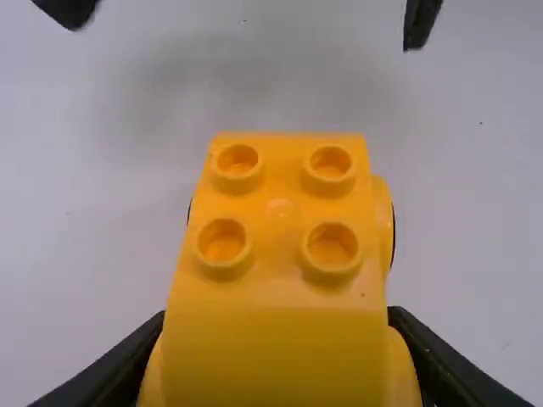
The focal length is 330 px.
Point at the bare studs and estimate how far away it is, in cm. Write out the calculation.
Pixel: (332, 248)
Endpoints: (331, 221), (331, 284)
Size in pixels = 284 - 221 = 63 px
Actual size ≈ 1.3 cm
Distance from the camera = focal length · actual size / size in pixels = 330 · 1.3 / 63 = 6.8 cm
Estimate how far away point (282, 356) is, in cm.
6.1
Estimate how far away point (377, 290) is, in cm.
6.5
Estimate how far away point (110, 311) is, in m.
0.105
